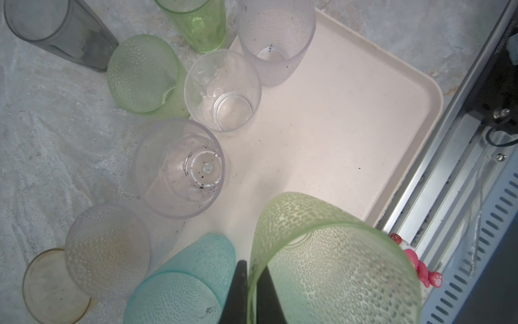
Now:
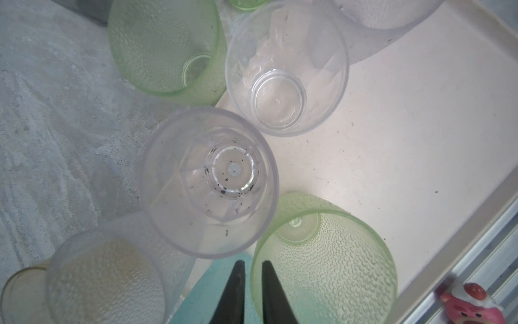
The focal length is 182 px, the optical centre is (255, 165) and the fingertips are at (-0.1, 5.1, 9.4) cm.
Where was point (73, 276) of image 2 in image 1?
[83, 247]
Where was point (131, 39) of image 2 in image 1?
[122, 80]
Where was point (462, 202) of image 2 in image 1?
[378, 174]
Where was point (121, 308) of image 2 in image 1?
[118, 274]
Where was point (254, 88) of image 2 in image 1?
[215, 106]
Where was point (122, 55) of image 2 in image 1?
[117, 91]
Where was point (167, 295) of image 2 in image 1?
[152, 259]
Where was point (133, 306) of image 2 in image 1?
[128, 274]
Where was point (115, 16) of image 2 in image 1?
[111, 67]
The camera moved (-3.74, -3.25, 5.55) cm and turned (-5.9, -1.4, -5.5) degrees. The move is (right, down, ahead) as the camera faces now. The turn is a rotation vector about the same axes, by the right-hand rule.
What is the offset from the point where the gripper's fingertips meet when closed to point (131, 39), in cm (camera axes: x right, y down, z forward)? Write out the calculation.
In image 1: (122, 80)
Lens distortion: small
Without the rotation = (122, 80) rotated by (5.9, 1.4, 5.5) degrees = (131, 45)
Parallax in y = 45 − 39 = 6 px, too small to triangulate
Estimated depth ≈ 12.6 cm
Right of the camera ≈ -8.6 cm
Down from the camera ≈ -8.2 cm
From the fingertips = (right, down, depth) − fingertips = (-8.6, -8.2, 12.6) − (-0.1, 5.1, 9.4) = (-8.5, -13.3, 3.2) cm
If I closed now, would that point be between the fingertips? no
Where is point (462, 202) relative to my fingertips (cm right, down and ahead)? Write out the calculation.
In image 1: (378, 174)
Lens distortion: small
Without the rotation = (378, 174) rotated by (5.9, 1.4, 5.5) degrees = (384, 167)
Parallax in x = 384 − 462 = -78 px
Pixels from centre = 384 − 255 = 129 px
Depth = (focal length × move right − pixels from centre × move ahead) ÷ parallax = (182 × (-3.74) − 129 × 5.55) ÷ (-78) = (-680.68 − 715.95) ÷ (-78) = -1396.63 ÷ (-78) = 17.9 cm
Right of the camera ≈ 20.5 cm
Down from the camera ≈ 3.4 cm
From the fingertips = (right, down, depth) − fingertips = (20.5, 3.4, 17.9) − (-0.1, 5.1, 9.4) = (20.6, -1.7, 8.5) cm
If I closed now, would that point be between the fingertips? no
